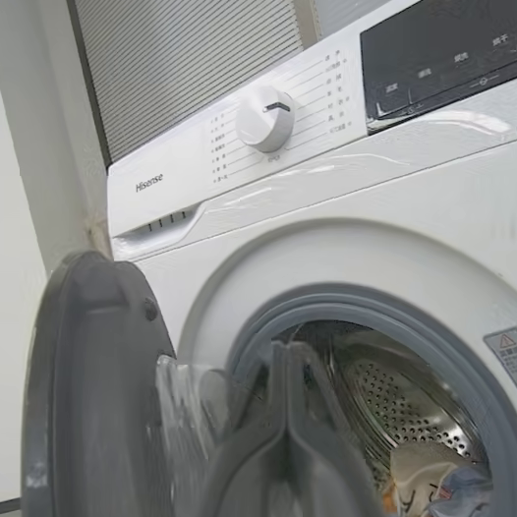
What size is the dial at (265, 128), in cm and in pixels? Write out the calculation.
Physical span ≈ 5.6 cm
Opposite edges: (265, 85), (265, 152)
Span in the image = 152 - 85 = 67 px
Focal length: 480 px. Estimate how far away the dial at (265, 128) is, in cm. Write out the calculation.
Depth = focal length × physical span / span in the image = 480 × 5.6 / 67 = 40.1 cm
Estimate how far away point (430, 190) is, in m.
0.340
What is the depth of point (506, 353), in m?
0.343
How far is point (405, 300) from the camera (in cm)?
38.3
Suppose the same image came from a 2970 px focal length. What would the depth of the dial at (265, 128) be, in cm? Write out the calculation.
Depth = focal length × physical span / span in the image = 2970 × 5.6 / 67 = 248.2 cm
